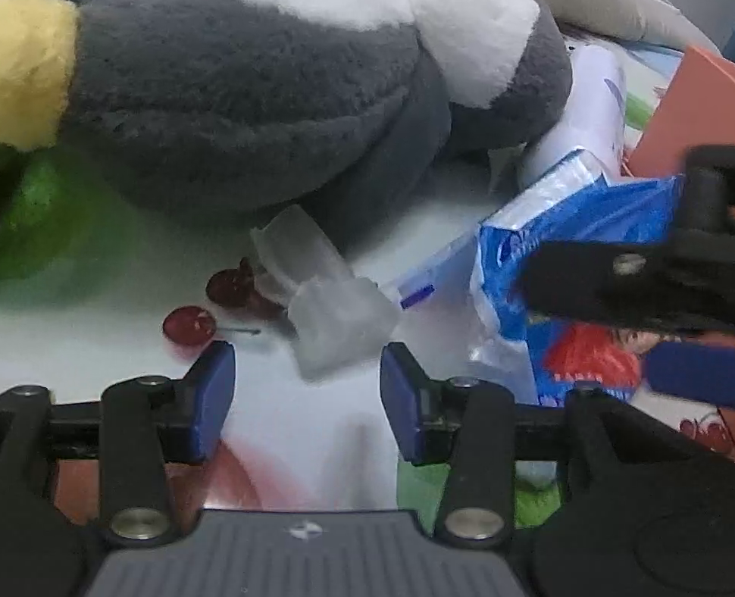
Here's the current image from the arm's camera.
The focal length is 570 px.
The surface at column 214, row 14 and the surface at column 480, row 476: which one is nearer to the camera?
The surface at column 480, row 476.

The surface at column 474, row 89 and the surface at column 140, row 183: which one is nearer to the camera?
The surface at column 140, row 183.

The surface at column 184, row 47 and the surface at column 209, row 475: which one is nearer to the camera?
The surface at column 184, row 47.

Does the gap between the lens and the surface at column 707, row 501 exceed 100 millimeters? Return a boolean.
False

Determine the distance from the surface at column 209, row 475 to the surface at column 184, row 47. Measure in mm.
Roughly 129 millimeters.

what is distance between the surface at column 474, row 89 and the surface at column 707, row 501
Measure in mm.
Roughly 222 millimeters.

